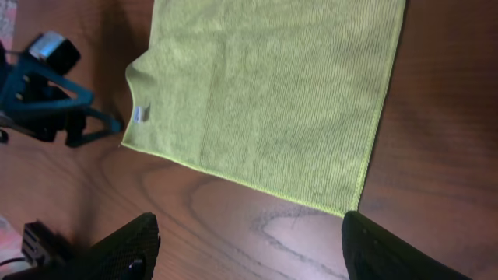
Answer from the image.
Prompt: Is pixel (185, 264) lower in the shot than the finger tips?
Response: yes

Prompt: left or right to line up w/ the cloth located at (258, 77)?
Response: right

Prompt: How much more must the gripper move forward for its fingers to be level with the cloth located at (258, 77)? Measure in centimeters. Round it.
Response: 17

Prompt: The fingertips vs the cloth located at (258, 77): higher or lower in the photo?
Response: lower

